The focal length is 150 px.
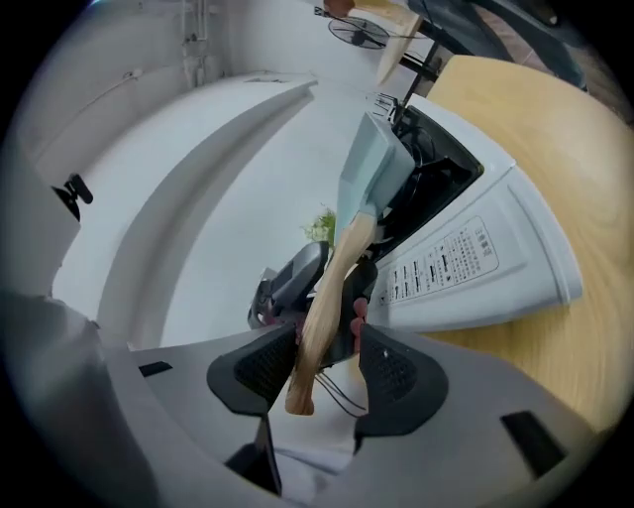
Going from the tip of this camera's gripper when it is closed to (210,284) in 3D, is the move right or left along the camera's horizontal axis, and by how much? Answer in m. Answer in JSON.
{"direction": "left", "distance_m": 0.333}

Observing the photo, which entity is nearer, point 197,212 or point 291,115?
point 197,212

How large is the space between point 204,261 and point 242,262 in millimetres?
133

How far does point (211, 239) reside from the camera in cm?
45.4

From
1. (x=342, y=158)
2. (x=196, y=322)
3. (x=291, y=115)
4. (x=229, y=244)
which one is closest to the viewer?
(x=196, y=322)

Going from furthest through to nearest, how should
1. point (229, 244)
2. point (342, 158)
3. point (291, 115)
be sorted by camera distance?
point (291, 115), point (342, 158), point (229, 244)

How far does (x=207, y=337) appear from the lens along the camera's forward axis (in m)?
0.33

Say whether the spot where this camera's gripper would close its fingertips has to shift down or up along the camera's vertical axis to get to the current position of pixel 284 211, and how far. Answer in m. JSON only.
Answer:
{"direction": "up", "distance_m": 0.209}

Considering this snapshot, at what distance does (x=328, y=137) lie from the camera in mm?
871

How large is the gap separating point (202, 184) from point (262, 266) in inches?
19.73

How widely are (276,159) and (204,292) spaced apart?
2.245ft

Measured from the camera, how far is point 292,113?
0.98 meters

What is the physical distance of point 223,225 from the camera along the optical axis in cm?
48.4

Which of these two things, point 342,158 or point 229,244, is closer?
point 229,244

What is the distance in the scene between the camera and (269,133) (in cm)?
79.0

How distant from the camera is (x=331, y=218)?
47.8 centimetres

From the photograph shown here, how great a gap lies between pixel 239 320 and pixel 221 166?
71.2 centimetres

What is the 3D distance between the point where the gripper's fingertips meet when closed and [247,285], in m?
0.39

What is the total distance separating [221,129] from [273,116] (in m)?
0.65

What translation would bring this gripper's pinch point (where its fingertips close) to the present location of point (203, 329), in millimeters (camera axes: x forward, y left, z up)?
(234, 331, -172)

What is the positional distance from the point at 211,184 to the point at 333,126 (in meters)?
0.99

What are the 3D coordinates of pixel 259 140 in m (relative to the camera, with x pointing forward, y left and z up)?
(0.741, 0.368, 0.672)

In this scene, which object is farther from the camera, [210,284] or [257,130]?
[257,130]

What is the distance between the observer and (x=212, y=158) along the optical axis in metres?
0.54

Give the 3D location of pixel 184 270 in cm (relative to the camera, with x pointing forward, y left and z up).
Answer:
(39.3, 44.7, -6.0)

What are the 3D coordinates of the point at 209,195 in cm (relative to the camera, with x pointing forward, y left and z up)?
(52.4, 46.5, 23.6)

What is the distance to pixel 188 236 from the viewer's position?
0.44 m
